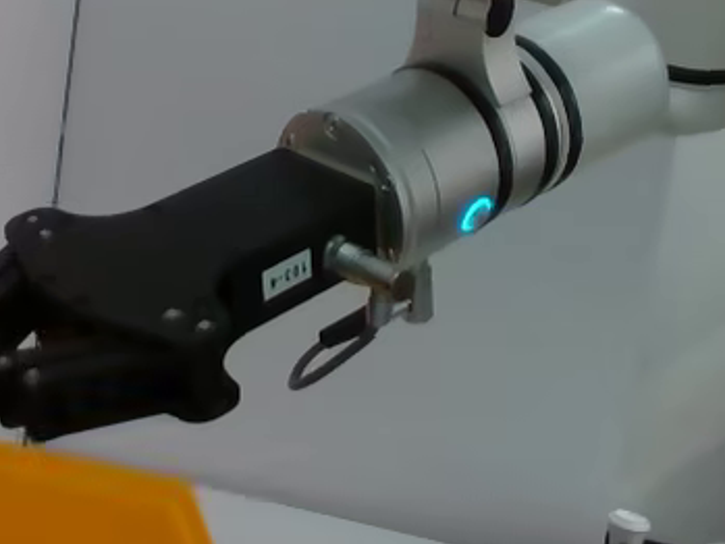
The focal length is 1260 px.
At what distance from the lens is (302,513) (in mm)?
833

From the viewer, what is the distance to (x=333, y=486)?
2.766 ft

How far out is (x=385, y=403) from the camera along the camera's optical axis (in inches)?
32.61

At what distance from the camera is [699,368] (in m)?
2.758

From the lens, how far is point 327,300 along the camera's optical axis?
826 millimetres

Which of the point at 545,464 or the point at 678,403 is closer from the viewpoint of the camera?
the point at 545,464

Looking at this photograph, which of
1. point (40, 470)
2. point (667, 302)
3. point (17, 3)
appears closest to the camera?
point (40, 470)

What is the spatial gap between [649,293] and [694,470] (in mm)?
2119

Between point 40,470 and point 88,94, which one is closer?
point 40,470

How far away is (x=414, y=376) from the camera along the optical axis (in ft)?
2.698

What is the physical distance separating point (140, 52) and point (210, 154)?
83 mm

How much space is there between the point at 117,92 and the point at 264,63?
0.104 metres

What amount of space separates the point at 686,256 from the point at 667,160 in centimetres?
200.4

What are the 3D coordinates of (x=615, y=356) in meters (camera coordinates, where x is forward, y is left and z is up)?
(0.799, -0.156, -0.052)

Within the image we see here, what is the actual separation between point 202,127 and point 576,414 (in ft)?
0.992

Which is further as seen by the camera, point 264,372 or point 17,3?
point 264,372

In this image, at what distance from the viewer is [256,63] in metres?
0.814

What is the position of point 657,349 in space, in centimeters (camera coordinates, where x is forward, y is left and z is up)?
(276.8, -63.0, -16.5)

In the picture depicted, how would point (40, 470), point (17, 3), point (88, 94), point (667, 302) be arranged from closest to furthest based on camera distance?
point (40, 470), point (17, 3), point (88, 94), point (667, 302)

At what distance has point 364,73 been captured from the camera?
0.802m

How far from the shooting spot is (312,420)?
33.06 inches

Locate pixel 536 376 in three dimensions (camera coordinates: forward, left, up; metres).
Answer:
(0.808, -0.109, -0.066)

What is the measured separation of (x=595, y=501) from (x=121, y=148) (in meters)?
0.383
